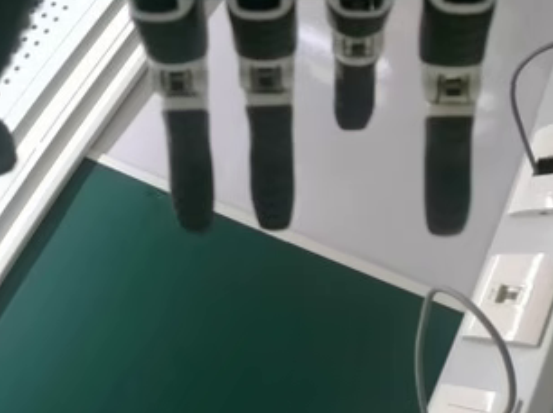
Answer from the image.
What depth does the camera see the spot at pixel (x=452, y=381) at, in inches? I'd estimate 23.9 inches.
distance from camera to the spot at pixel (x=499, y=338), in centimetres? The camera is 55.0 centimetres from the spot at pixel (x=499, y=338).
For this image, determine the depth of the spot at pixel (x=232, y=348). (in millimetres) Approximately 684 millimetres.
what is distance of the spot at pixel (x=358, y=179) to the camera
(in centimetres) That's 78.3 centimetres.
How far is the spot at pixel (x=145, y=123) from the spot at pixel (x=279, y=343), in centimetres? Around 32.9 centimetres.
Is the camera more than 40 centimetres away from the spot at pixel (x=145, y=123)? yes
